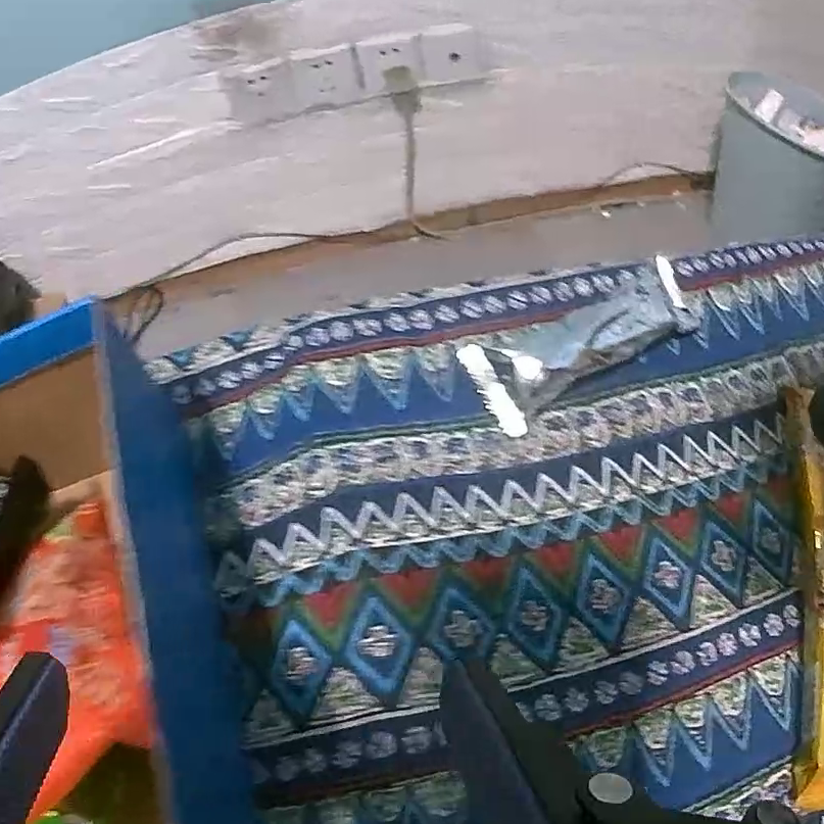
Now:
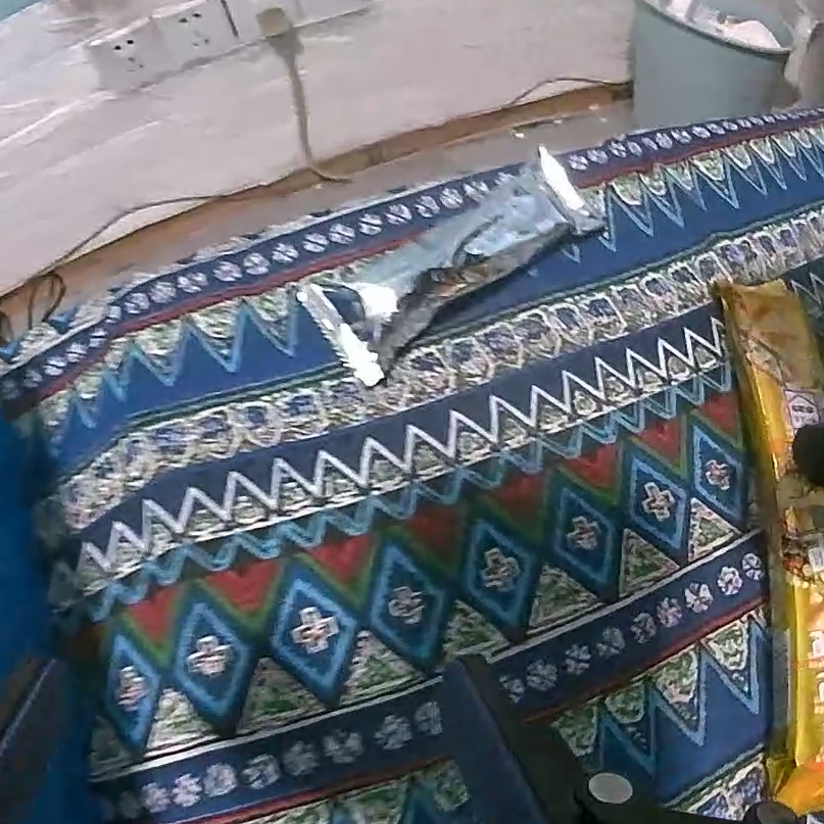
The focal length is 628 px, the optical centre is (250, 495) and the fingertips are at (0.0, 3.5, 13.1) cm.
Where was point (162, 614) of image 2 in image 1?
[338, 604]
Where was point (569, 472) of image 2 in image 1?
[659, 526]
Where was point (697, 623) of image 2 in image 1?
[747, 655]
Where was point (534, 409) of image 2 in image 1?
[636, 472]
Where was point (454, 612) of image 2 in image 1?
[569, 626]
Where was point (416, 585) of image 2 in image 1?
[541, 601]
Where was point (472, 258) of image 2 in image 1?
[603, 344]
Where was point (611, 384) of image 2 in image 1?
[695, 459]
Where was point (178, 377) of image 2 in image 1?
[353, 407]
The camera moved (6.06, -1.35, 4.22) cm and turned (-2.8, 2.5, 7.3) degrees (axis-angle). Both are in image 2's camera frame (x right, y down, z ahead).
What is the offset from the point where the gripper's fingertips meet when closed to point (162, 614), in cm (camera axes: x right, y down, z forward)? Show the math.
In image 1: (338, 604)
Lens distortion: small
Without the rotation = (338, 604) rotated by (2.8, -2.5, -7.3) degrees = (321, 562)
Disparity in x = 321 − 162 = 159 px
Pixels from centre = 321 − 250 = 71 px
Depth = (focal length × move right − pixels from centre × move ahead) / disparity = (628 × 6.06 − 71 × 4.22) / 159 = (3805.68 − 299.62) / 159 = 3506.06 / 159 = 22.1 cm
Right of the camera = (x − centre x) × depth / focal length = (162 − 250) × 22.1 / 628 = -3.1 cm
Down from the camera = (y − centre y) × depth / focal length = (614 − 495) × 22.1 / 628 = 4.2 cm
From the fingertips = (right, down, depth) − fingertips = (-3.1, 4.2, 22.1) − (0.0, 3.5, 13.1) = (-3.1, 0.7, 9.0) cm
Between the fingers? no
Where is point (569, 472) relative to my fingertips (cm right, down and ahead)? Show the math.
In image 1: (659, 526)
Lens distortion: too large to triangulate
Depth by eye ≈ 21.9 cm
Right of the camera ≈ 12.2 cm
Down from the camera ≈ -0.9 cm
From the fingertips = (right, down, depth) − fingertips = (12.2, -0.9, 21.9) − (0.0, 3.5, 13.1) = (12.2, -4.4, 8.8) cm
Between the fingers? no
